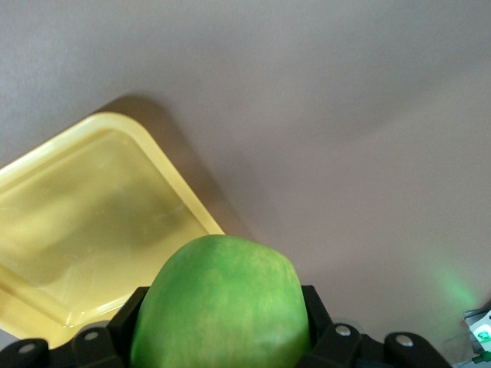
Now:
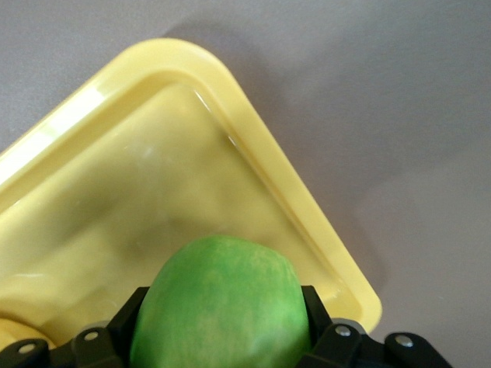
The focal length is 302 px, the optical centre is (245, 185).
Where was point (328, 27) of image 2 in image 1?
[211, 105]
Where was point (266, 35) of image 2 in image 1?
[175, 106]
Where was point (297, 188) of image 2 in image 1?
[189, 195]
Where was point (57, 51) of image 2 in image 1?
[46, 103]
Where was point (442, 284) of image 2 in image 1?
[298, 259]
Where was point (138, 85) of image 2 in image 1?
[95, 133]
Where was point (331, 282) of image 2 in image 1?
hidden
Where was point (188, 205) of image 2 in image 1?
[127, 198]
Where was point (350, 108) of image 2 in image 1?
[228, 149]
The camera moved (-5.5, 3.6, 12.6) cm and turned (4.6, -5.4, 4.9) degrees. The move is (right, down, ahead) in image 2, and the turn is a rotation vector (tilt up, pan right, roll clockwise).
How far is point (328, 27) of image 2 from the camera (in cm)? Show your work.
In image 1: (211, 105)
Lens distortion: small
Without the rotation = (211, 105) rotated by (-4.6, 5.4, -4.9) degrees = (234, 133)
Disparity in y = 133 - 27 = 106 px
Pixels from centre = 133 - 185 = -52 px
Depth = (focal length * move down - pixels from centre * move ahead) / disparity = (302 * 3.6 - (-52) * 12.6) / 106 = (1087.2 - (-655.2)) / 106 = 1742.4 / 106 = 16.4 cm
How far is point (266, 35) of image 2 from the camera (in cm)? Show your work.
In image 1: (175, 106)
Lens distortion: small
Without the rotation = (175, 106) rotated by (-4.6, 5.4, -4.9) degrees = (200, 137)
Disparity in y = 137 - 35 = 102 px
Pixels from centre = 137 - 185 = -48 px
Depth = (focal length * move down - pixels from centre * move ahead) / disparity = (302 * 3.6 - (-48) * 12.6) / 102 = (1087.2 - (-604.8)) / 102 = 1692 / 102 = 16.6 cm
